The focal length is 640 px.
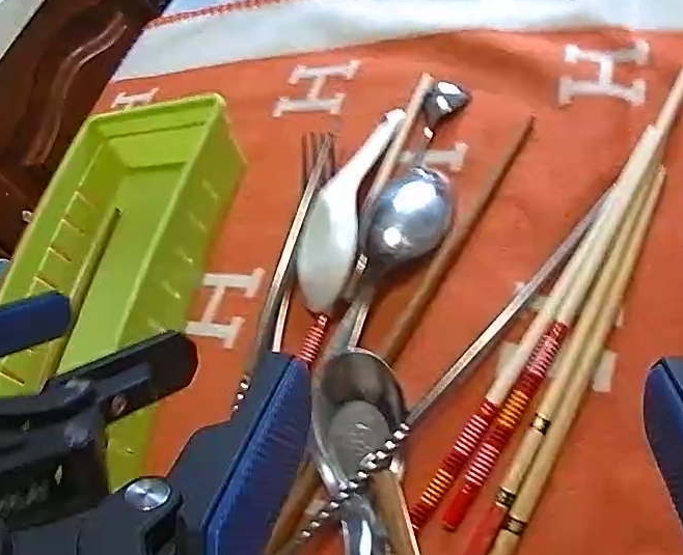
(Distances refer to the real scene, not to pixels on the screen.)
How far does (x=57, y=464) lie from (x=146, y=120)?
28.5 cm

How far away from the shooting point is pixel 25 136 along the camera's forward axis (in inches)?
22.97

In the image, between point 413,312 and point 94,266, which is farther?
point 94,266

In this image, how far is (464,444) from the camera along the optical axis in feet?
0.800

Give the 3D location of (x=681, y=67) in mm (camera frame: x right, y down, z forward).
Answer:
(178, -111, 290)

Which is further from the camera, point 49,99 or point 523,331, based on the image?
point 49,99

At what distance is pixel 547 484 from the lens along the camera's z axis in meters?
0.225

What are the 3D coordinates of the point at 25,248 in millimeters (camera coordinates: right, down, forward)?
(-197, -13, 358)

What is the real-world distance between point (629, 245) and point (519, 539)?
0.134 metres

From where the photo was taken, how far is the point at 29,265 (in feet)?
1.186

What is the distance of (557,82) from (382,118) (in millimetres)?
101

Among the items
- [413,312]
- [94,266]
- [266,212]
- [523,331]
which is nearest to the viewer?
[523,331]

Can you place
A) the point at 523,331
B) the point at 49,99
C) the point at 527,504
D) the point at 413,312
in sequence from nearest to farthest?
1. the point at 527,504
2. the point at 523,331
3. the point at 413,312
4. the point at 49,99

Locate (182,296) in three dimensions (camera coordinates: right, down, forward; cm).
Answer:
(-8.6, 1.1, 33.5)

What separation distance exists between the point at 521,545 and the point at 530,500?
0.059 feet

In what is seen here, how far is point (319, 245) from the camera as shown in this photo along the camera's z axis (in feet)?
1.005

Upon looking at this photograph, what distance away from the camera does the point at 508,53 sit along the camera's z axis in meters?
0.340

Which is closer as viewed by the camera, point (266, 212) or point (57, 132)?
point (266, 212)

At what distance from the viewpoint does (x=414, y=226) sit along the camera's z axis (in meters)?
0.299

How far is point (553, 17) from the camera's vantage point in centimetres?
34.5

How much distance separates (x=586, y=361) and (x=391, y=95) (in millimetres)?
200

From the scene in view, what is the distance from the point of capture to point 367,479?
24.6 centimetres

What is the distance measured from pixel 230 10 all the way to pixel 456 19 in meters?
0.213
